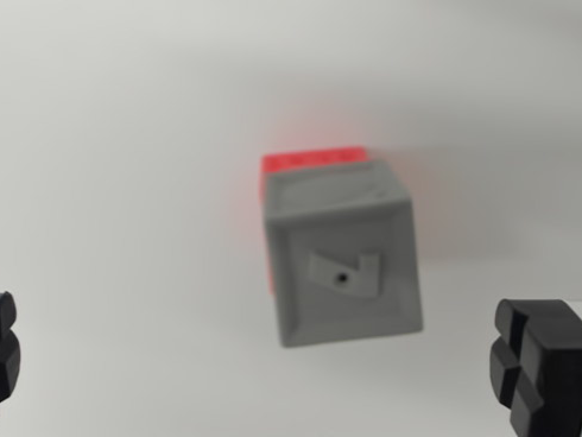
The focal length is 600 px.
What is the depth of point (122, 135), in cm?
31.4
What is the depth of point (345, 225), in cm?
21.6
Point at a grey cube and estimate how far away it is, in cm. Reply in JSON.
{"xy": [341, 235], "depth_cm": 21.7}
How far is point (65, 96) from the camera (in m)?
0.309
